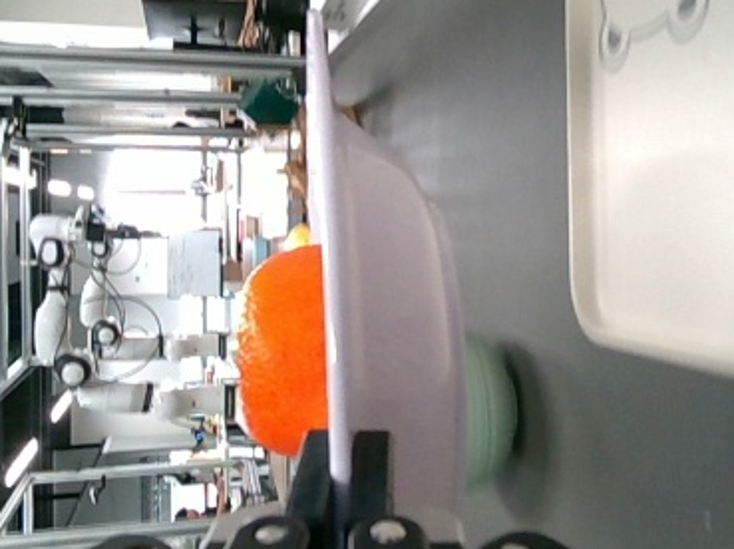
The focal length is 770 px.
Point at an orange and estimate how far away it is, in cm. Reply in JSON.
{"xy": [283, 323], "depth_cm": 19.9}
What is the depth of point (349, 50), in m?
1.23
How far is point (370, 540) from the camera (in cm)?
11.6
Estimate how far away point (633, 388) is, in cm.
42.1
